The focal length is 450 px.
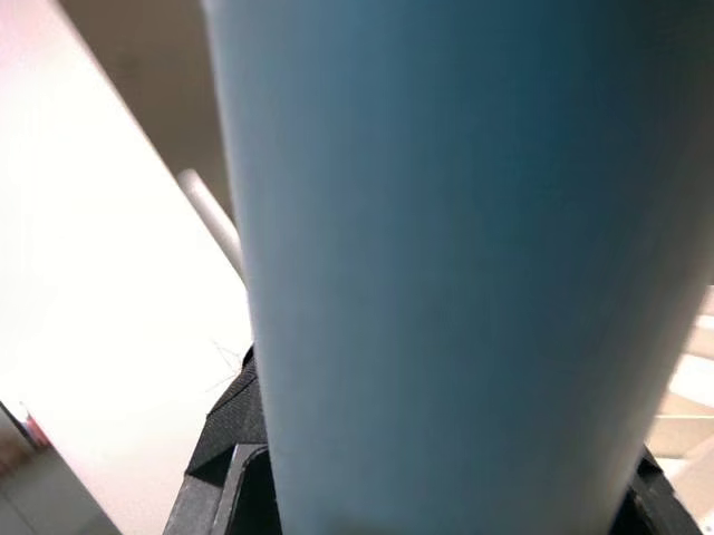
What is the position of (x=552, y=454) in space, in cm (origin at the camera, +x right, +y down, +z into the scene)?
(2.4, 2.3, 5.5)

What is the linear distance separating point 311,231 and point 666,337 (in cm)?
4.2

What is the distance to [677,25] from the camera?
0.120 feet

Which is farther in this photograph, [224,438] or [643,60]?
[224,438]

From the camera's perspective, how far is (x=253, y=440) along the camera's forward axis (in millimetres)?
66

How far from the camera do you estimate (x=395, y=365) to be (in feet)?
0.159

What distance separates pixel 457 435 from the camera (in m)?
0.052

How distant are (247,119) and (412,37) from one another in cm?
1.8

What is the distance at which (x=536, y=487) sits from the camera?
57mm

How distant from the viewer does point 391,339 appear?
0.047 m

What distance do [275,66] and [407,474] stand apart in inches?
1.91

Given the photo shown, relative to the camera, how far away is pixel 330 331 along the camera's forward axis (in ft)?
0.161

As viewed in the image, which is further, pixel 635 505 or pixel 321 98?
pixel 635 505

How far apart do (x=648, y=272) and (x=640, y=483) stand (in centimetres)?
3.8

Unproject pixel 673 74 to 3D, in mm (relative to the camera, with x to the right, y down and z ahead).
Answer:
(27, -16, 38)

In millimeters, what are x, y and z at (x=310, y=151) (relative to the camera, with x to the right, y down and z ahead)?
(-4, -10, 42)

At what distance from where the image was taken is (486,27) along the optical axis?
35 millimetres

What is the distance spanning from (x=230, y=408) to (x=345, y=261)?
0.140 feet

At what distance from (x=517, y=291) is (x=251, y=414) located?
0.047 metres

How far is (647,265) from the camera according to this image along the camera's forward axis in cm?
4.5
